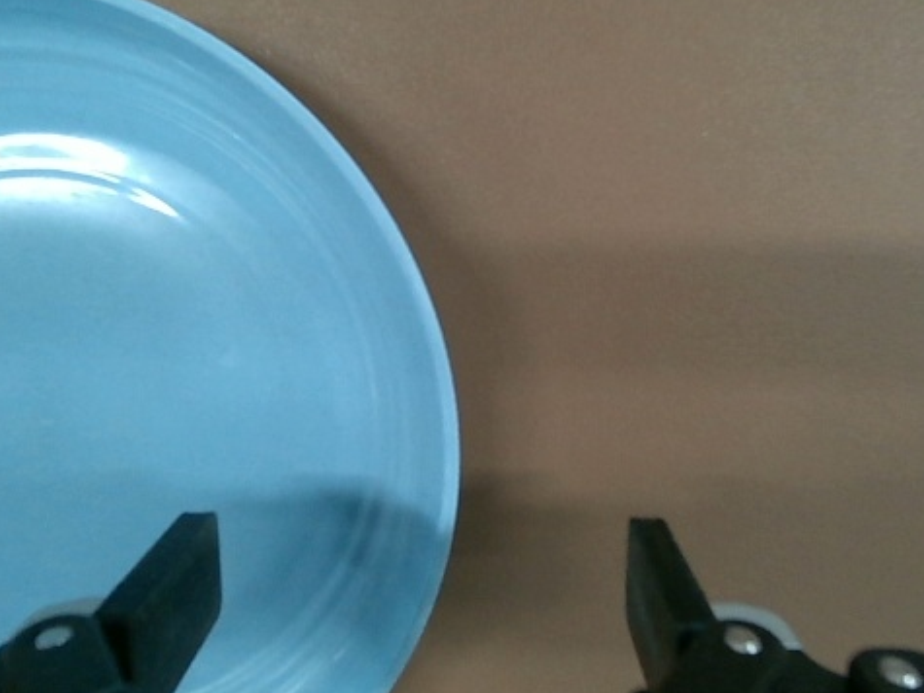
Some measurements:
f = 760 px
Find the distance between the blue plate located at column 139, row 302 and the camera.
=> 175 mm
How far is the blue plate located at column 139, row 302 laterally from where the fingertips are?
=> 68 mm to the left
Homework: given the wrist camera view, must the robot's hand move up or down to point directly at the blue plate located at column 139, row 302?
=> Up
